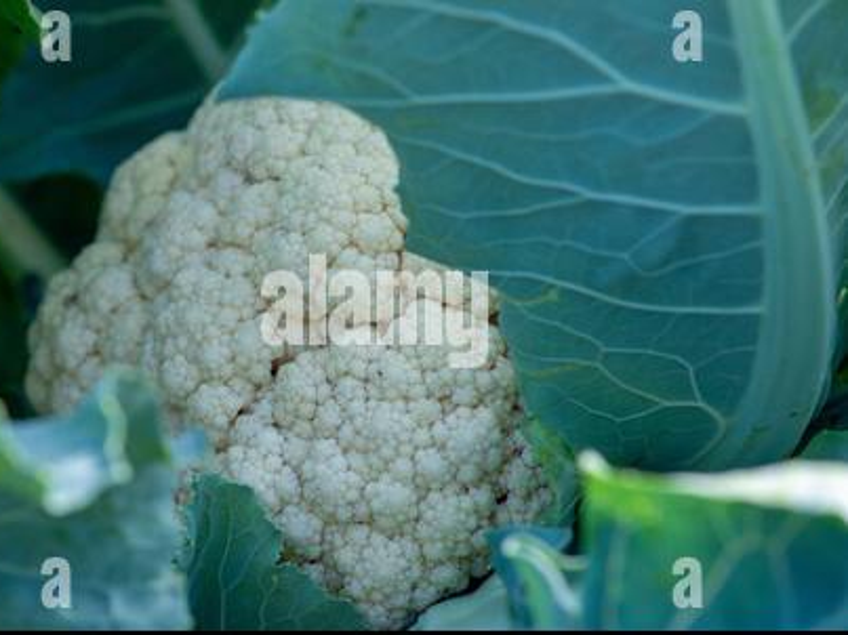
How far away does the leaf stem @ (11,236) sit from the point where this was shot?
(1) 523 millimetres
(2) 968 millimetres
=> 2
What's the distance from my viewpoint to the green leaf @ (249,568)?
(1) 699 millimetres
(2) 353 millimetres
=> 1
Checking: how far is the cauliflower @ (293,406) from my camera right now?
(1) 1906 millimetres
(2) 737 millimetres
(3) 1185 millimetres
=> 2
camera to the spot at (649,343) distance pls
(1) 1163 millimetres
(2) 691 millimetres
=> 2
